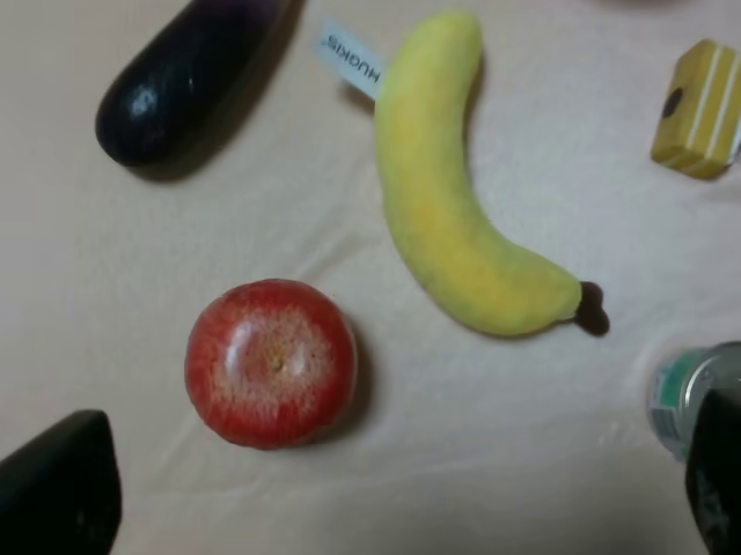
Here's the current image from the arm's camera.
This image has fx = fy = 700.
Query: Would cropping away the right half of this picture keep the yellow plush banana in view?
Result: no
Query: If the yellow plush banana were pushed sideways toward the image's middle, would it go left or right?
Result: left
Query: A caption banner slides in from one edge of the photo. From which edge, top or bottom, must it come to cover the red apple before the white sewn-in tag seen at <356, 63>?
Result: bottom
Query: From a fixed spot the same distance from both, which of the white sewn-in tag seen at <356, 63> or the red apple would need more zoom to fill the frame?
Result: the white sewn-in tag
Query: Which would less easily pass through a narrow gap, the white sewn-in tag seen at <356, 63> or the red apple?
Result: the red apple
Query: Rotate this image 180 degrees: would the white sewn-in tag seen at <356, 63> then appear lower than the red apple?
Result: yes
